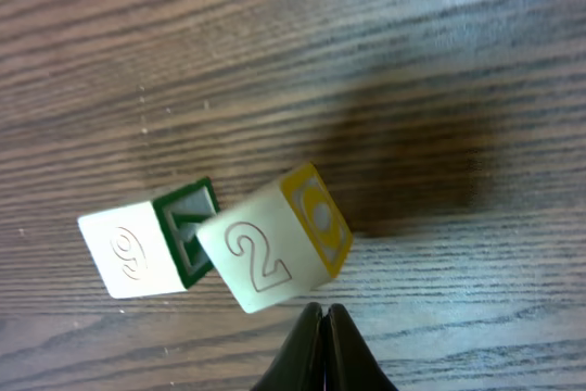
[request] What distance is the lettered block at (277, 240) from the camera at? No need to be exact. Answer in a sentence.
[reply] The camera is separated from the lettered block at (277, 240) by 4 inches.
